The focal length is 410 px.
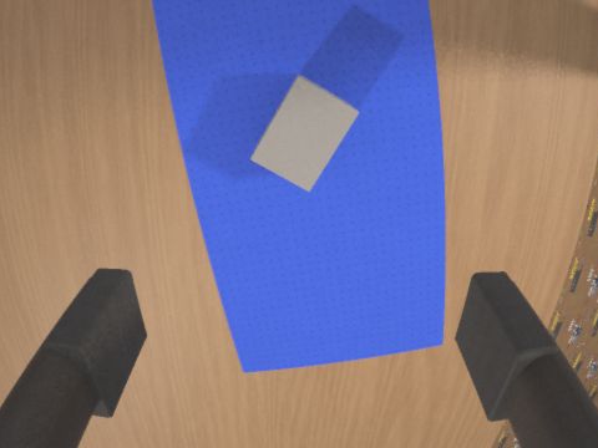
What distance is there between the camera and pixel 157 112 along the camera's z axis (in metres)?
0.382

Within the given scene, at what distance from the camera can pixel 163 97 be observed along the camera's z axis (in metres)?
0.377

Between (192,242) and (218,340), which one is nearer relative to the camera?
(192,242)

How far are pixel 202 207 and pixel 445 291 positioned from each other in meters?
0.296

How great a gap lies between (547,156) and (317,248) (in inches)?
11.13

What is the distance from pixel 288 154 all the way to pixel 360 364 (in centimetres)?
31.0

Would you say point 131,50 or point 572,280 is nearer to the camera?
point 131,50

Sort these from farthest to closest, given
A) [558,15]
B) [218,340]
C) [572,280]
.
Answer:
[572,280]
[218,340]
[558,15]

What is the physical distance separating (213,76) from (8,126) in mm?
256

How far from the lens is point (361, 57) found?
0.362 meters

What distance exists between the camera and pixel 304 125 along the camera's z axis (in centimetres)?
31.5

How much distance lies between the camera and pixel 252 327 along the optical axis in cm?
47.9

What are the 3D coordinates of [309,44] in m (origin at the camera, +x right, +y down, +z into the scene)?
(0.010, -0.168, 0.358)

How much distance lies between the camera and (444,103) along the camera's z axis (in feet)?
1.247

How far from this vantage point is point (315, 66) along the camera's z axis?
0.366 meters

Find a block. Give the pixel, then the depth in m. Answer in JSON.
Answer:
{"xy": [304, 133], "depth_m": 0.318}

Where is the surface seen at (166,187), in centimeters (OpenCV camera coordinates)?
(-13.9, -3.8, 41.2)

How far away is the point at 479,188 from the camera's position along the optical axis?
41.4 centimetres
